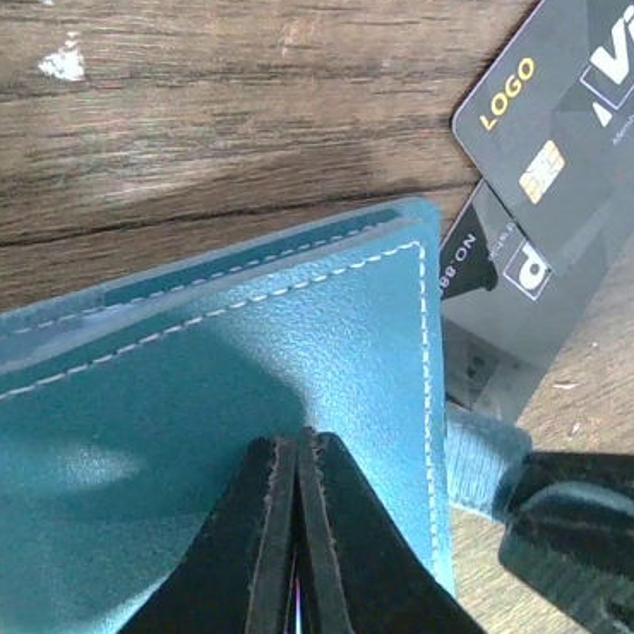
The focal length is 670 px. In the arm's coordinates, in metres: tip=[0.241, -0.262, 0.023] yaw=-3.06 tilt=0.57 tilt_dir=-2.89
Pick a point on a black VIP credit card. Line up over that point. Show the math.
Black VIP credit card: pixel (576, 124)
Going straight down, the gripper lands at: (234, 408)
Error right in the picture: about 0.078 m
Error up in the picture: about 0.039 m
Picture right, in the arm's axes = (cos(yaw), sin(yaw)) = (cos(-3.06), sin(-3.06)) = (-0.997, -0.082)
Picture up, in the arm's axes = (-sin(yaw), cos(yaw)) = (0.082, -0.997)
Move = error right * picture right + error up * picture up = 0.078 * (-0.997, -0.082) + 0.039 * (0.082, -0.997) = (-0.075, -0.045) m
New position = tip + move = (0.241, -0.262) + (-0.075, -0.045) = (0.166, -0.307) m
Length of the move = sqrt((-0.075)^2 + (-0.045)^2) = 0.087 m
Lined up already (within 0.02 m)? 0.087 >= 0.02, so no
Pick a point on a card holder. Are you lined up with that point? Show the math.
Card holder: pixel (88, 418)
Going straight down, the gripper lands at: (234, 408)
Error right in the picture: about -0.027 m
Error up in the picture: about 0.018 m
Picture right, in the arm's axes = (cos(yaw), sin(yaw)) = (cos(-3.06), sin(-3.06)) = (-0.997, -0.082)
Picture up, in the arm's axes = (-sin(yaw), cos(yaw)) = (0.082, -0.997)
Move = error right * picture right + error up * picture up = -0.027 * (-0.997, -0.082) + 0.018 * (0.082, -0.997) = (0.028, -0.016) m
New position = tip + move = (0.241, -0.262) + (0.028, -0.016) = (0.269, -0.278) m
Length of the move = sqrt(0.028^2 + (-0.016)^2) = 0.032 m
Lined up (within 0.02 m)? 0.032 >= 0.02, so no
